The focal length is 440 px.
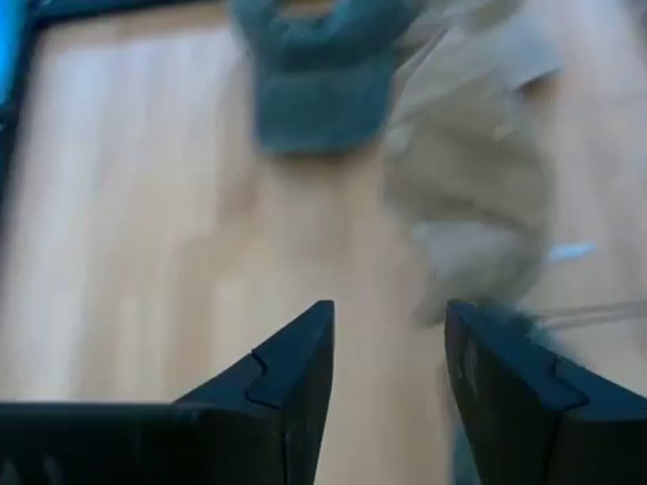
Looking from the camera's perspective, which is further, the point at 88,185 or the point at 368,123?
the point at 88,185

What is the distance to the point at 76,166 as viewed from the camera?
511 mm

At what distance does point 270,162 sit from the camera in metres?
0.471

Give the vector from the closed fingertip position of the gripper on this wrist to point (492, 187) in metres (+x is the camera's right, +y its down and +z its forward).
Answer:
(0.101, -0.058, 0.189)

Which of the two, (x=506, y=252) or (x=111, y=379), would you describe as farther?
(x=111, y=379)

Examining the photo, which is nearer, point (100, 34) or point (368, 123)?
point (368, 123)

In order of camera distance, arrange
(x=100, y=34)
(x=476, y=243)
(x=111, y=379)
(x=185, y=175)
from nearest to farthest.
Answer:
(x=476, y=243) → (x=111, y=379) → (x=185, y=175) → (x=100, y=34)

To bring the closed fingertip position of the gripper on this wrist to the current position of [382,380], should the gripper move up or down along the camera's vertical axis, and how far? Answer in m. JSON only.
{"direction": "down", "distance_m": 0.101}

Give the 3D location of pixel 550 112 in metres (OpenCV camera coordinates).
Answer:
(0.234, -0.134, 0.434)

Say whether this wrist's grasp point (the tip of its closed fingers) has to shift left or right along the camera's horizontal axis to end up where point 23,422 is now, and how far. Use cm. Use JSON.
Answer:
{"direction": "left", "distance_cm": 4.1}

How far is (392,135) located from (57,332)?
38.2 cm

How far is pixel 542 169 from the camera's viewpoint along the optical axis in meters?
0.292

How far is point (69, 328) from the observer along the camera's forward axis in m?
0.446

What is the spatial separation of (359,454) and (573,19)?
1.649 feet

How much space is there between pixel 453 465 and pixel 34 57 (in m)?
0.669

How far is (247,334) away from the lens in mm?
414

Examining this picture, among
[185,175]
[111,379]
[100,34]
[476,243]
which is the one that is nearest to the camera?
[476,243]

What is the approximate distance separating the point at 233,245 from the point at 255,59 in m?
0.200

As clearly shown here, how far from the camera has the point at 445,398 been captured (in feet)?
1.203

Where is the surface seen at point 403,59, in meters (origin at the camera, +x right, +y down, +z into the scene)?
(0.086, -0.194, 0.459)

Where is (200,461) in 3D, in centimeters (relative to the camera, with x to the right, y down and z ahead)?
(-1.0, 1.8, 3.6)

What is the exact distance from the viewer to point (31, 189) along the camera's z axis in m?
0.510

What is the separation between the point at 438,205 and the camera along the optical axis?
11.66 inches

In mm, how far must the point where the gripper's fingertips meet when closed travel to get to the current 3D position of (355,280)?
306

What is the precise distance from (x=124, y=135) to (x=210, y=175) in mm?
124

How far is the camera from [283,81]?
1.444ft

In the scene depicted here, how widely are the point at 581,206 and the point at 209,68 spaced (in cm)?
43.6
